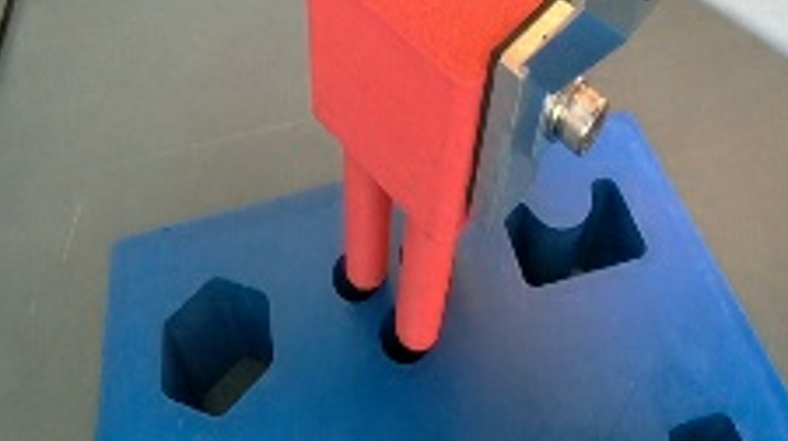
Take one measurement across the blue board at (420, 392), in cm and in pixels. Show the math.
True size: about 23.4 cm
Opposite edges: (103, 392), (786, 392)
Size in pixels = 786 - 103 = 683 px
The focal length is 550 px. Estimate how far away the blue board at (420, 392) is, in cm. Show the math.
Distance from the camera = focal length * true size / size in pixels = 550 * 23.4 / 683 = 18.8 cm
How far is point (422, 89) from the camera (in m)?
0.12
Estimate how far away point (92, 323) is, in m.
0.26
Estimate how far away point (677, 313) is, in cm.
19.8
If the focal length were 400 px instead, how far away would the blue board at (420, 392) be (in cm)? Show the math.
Distance from the camera = focal length * true size / size in pixels = 400 * 23.4 / 683 = 13.7 cm
